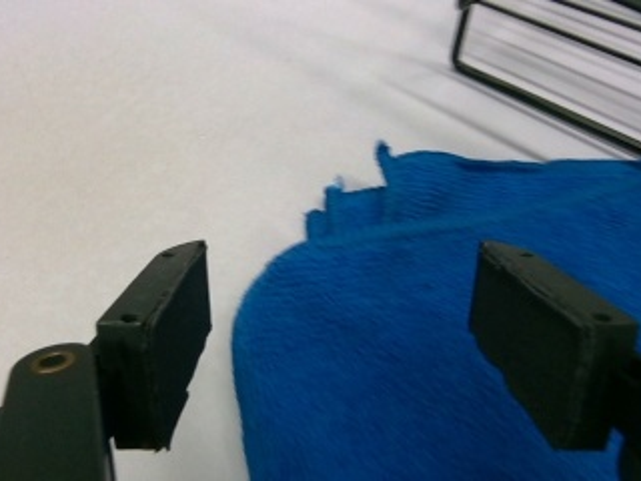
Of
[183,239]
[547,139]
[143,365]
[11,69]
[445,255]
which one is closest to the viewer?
[143,365]

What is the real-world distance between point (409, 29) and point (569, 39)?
2.98 inches

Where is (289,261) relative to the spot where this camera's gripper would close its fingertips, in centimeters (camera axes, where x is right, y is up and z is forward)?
(-1.3, 0.0, 1.7)

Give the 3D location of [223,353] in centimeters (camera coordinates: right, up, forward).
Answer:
(-3.1, -3.6, 13.6)

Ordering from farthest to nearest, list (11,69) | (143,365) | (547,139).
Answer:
(11,69), (547,139), (143,365)

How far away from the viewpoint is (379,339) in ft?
0.40

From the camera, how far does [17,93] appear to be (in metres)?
0.20

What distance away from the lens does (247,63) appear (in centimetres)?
20.8

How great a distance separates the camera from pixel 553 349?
71 mm

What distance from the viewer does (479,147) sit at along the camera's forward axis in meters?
0.18

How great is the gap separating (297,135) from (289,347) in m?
0.10

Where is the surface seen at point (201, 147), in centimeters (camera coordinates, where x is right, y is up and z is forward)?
(-5.0, 3.9, 18.1)

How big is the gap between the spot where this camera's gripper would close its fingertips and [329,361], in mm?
28

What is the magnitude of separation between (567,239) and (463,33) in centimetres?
10.2

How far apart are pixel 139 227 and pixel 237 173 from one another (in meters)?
0.04

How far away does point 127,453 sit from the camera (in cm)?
12.0

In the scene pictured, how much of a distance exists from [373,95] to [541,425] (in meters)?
0.15

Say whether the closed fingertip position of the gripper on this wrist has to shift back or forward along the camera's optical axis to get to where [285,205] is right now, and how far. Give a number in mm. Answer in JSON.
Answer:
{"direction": "forward", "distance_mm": 52}

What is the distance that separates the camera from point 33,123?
190 mm

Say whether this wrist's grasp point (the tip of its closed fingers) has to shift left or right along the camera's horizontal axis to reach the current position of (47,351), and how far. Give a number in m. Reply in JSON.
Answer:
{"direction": "left", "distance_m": 0.046}

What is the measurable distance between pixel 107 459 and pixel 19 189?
0.16 meters

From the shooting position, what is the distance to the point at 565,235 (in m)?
0.14

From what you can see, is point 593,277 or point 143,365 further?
point 593,277

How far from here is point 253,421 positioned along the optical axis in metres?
0.11

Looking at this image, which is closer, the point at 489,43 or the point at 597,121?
the point at 597,121

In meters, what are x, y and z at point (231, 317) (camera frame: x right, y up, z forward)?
(-0.029, -0.025, 0.142)

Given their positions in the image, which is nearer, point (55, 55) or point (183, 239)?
point (183, 239)
